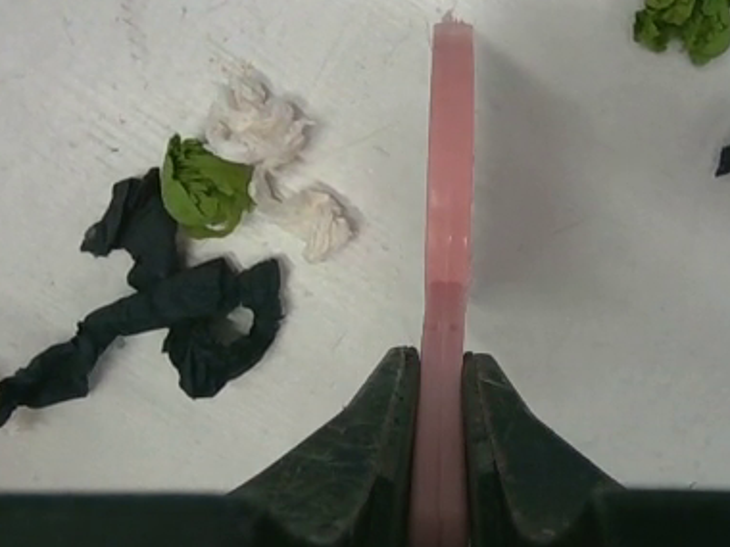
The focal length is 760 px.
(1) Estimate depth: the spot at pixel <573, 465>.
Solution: 86 mm
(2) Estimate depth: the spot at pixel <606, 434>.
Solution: 317 mm
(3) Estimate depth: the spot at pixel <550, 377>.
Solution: 313 mm
